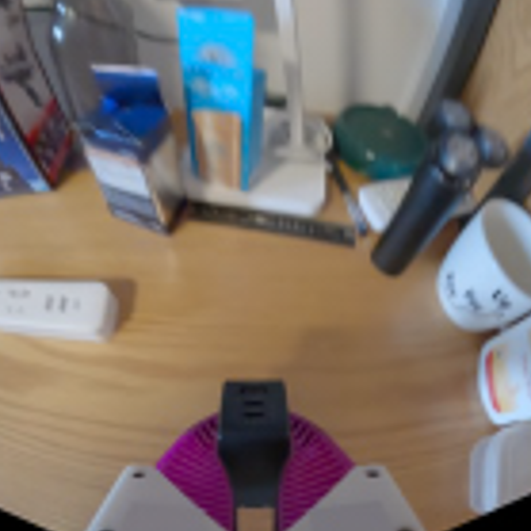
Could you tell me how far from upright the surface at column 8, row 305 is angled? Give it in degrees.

Approximately 89 deg

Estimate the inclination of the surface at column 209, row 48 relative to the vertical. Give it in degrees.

Approximately 1 deg

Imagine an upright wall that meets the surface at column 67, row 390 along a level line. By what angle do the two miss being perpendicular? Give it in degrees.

Approximately 0 deg

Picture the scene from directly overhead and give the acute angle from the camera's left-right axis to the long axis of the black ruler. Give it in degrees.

Approximately 7 deg

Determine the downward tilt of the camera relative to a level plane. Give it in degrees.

Approximately 61 deg

